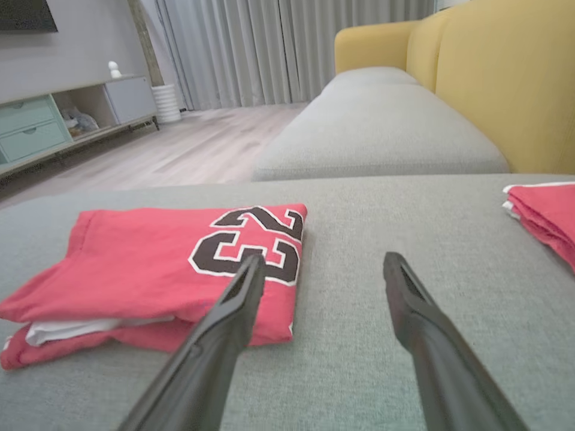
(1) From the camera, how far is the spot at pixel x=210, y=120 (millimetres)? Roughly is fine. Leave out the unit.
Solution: 3222
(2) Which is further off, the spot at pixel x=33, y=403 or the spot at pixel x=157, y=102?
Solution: spot at pixel x=157, y=102
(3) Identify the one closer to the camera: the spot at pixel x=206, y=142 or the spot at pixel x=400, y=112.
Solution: spot at pixel x=400, y=112
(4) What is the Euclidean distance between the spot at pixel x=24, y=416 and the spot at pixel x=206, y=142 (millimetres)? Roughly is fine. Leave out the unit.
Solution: 2347
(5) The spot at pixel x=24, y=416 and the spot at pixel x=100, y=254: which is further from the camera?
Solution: spot at pixel x=100, y=254
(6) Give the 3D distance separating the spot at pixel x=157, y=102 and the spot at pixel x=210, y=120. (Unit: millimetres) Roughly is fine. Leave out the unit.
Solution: 533
